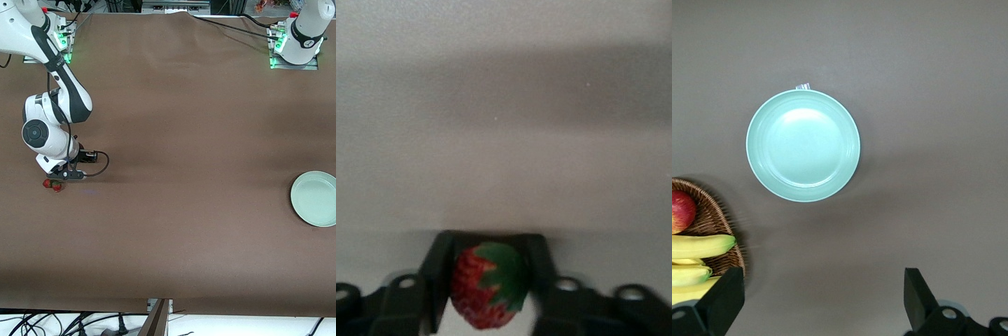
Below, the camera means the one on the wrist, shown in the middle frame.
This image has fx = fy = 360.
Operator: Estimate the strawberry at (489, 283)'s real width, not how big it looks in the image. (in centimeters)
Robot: about 2.9 cm
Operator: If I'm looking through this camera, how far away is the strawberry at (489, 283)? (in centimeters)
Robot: about 13.3 cm
